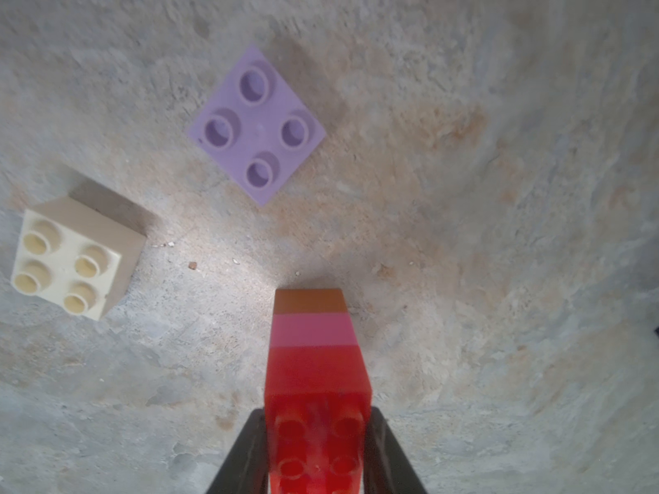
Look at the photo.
- Is the lilac brick at (256,124) more in the foreground than pixel (600,94)? Reply YES or NO.
- YES
- I'd like to know the distance between the lilac brick at (256,124) and the table at (528,171).
- 0.110m
- Find the distance between the table at (528,171) and the camera.
- 0.122m
- is pixel (412,359) closer than 0.1m to the camera
Reply YES or NO.
- NO
- Camera-to-pixel (466,272) range?
- 0.136m
- Assess if pixel (313,104) is at a larger distance from the camera than pixel (308,444). Reply YES or NO.
- YES
